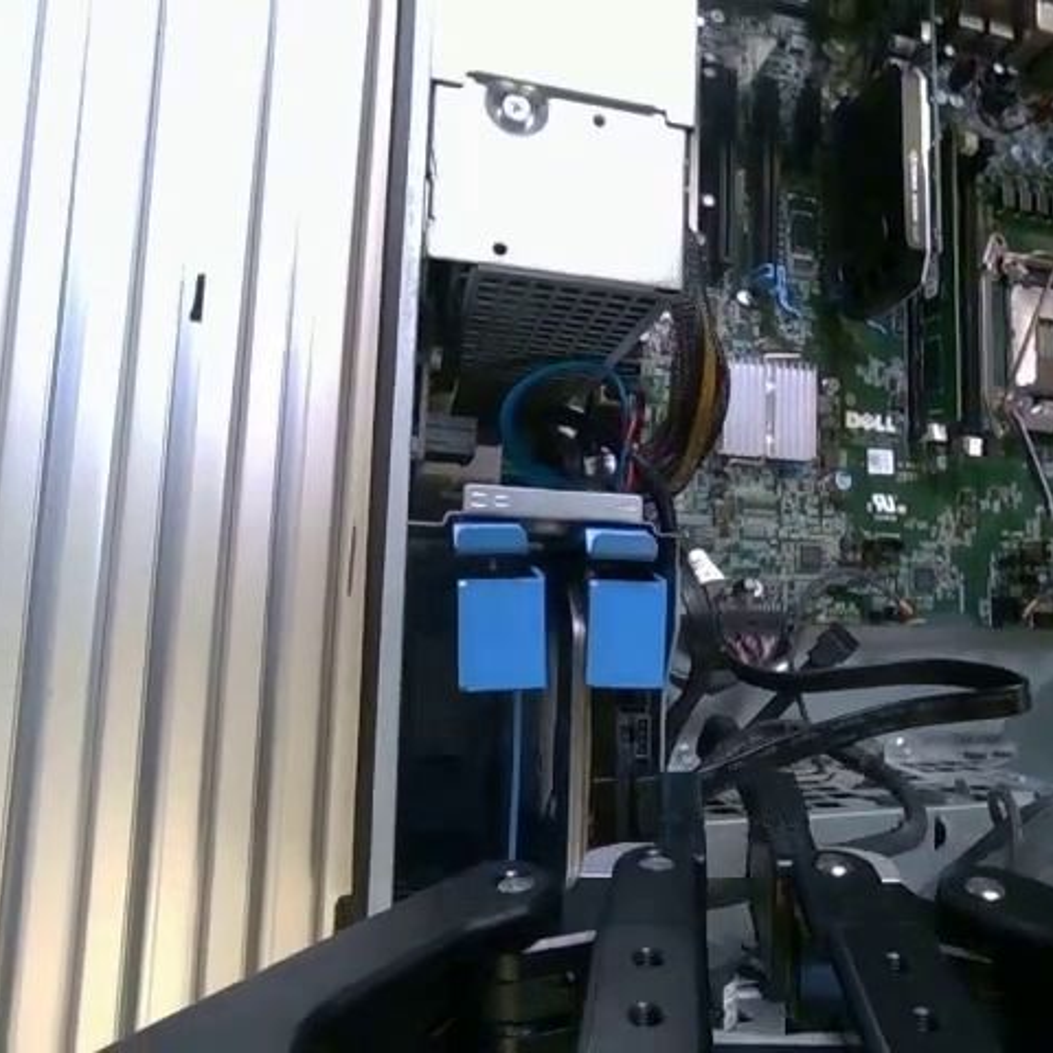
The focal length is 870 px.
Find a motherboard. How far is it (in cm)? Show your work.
Pixel: (940, 499)
Edge pixels: (932, 622), (962, 78)
Apparent span = √((962 − 932)² + (622 − 78)²) = 545 px
Actual span ≈ 26.1 cm
Depth = focal length × actual span ÷ apparent span = 870 × 26.1 ÷ 545 = 41.7 cm
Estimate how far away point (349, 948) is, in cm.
9.4
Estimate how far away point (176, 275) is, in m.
0.332
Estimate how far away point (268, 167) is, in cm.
34.7
